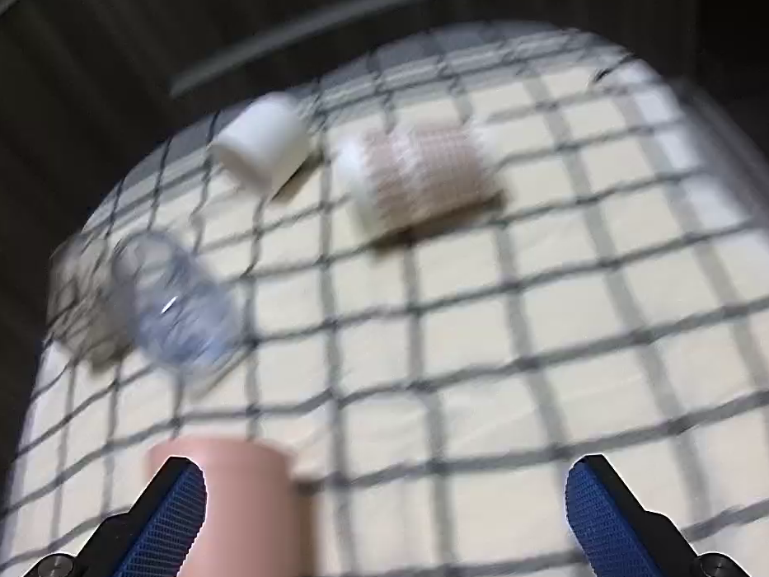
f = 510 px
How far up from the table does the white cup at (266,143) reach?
66 millimetres

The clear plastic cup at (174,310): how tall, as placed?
57 millimetres

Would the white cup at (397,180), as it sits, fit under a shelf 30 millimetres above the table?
no

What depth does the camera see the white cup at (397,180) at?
287 millimetres

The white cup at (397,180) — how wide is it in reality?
58 millimetres

